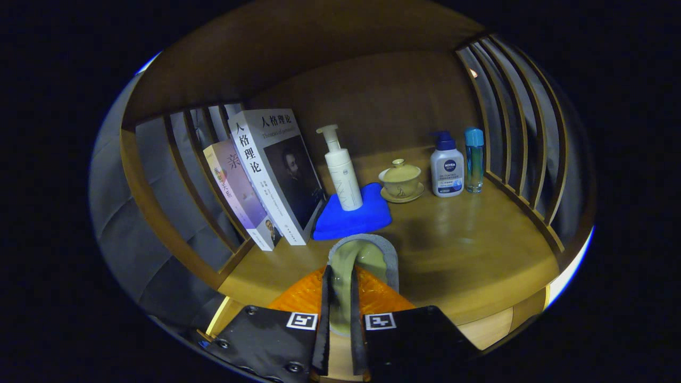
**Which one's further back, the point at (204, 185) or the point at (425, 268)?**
The point at (204, 185)

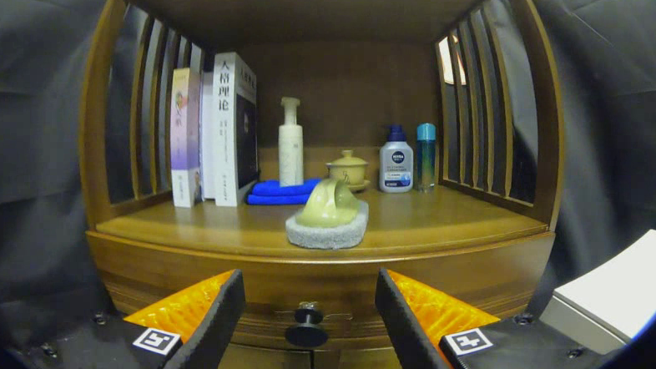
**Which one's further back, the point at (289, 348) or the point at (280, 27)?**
The point at (280, 27)

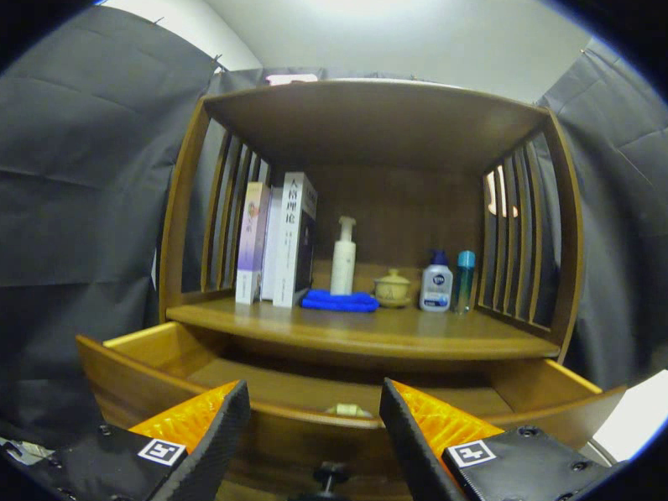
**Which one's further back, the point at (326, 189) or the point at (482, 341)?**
The point at (326, 189)

